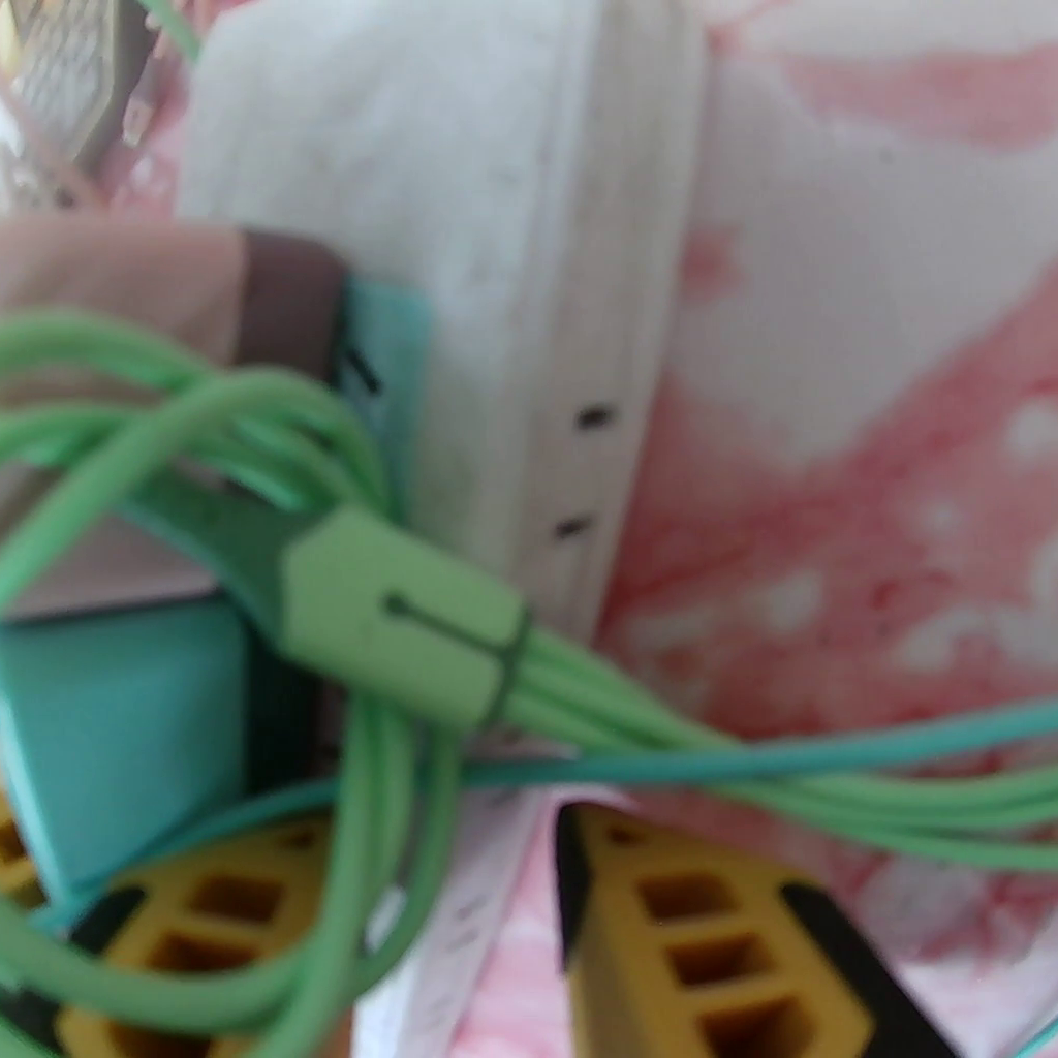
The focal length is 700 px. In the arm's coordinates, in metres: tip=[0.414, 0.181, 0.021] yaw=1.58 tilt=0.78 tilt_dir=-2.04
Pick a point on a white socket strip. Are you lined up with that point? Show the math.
White socket strip: pixel (498, 159)
Spot straight below the gripper: (479, 842)
Offset right in the picture ≈ 0.014 m
Offset up in the picture ≈ 0.085 m
Picture right, in the arm's axes = (cos(yaw), sin(yaw)) = (cos(1.58), sin(1.58)) = (-0.009, 1.000)
Picture up, in the arm's axes = (-sin(yaw), cos(yaw)) = (-1.000, -0.009)
Move = offset right * picture right + offset up * picture up = 0.014 * (-0.009, 1.000) + 0.085 * (-1.000, -0.009) = (-0.085, 0.013) m
Goal = tip + move = (0.414, 0.181) + (-0.085, 0.013) = (0.329, 0.194) m
Distance to move = sqrt((-0.085)^2 + 0.013^2) = 0.086 m
Lined up (within 0.02 m)? 0.086 >= 0.02, so no
